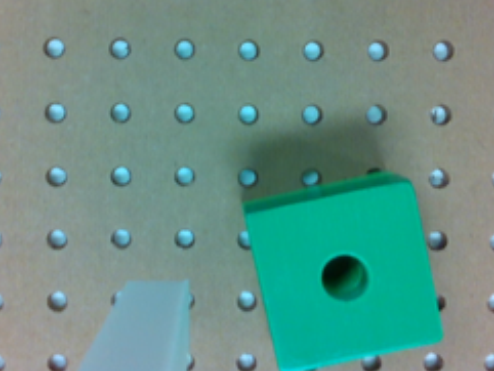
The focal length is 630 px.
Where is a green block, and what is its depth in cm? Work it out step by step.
Pixel: (341, 304)
Edges: (325, 186), (362, 356)
Apparent span = sqrt((362 - 325)^2 + (356 - 186)^2) = 174 px
Actual span ≈ 6.1 cm
Distance from the camera = focal length * actual span / apparent span = 630 * 6.1 / 174 = 22.1 cm
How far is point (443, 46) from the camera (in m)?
0.250
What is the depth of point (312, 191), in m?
0.237
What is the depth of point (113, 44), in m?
0.246
